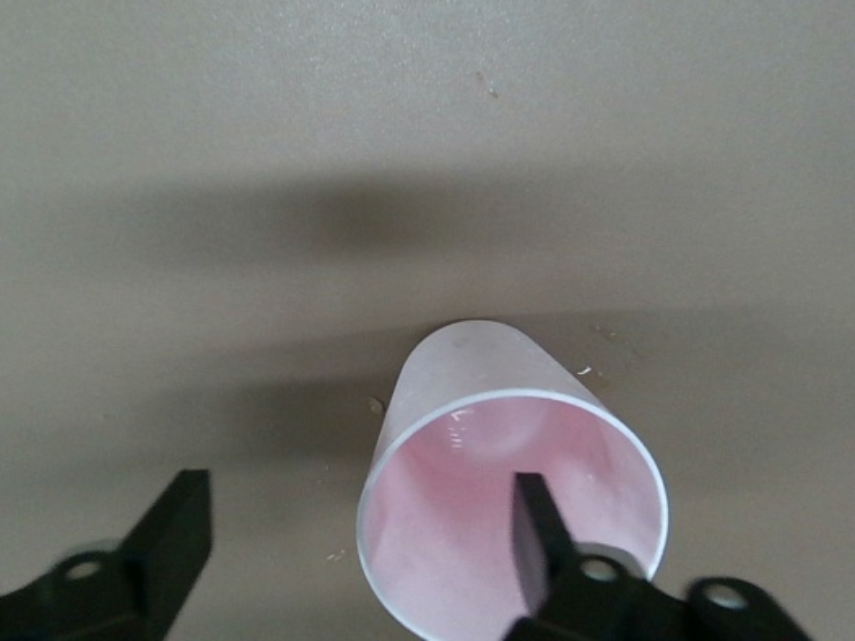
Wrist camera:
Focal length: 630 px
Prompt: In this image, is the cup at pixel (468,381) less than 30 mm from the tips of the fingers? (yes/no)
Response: No.

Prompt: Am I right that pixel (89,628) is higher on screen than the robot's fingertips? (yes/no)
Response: No.

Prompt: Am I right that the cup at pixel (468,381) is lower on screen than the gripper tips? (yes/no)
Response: No.

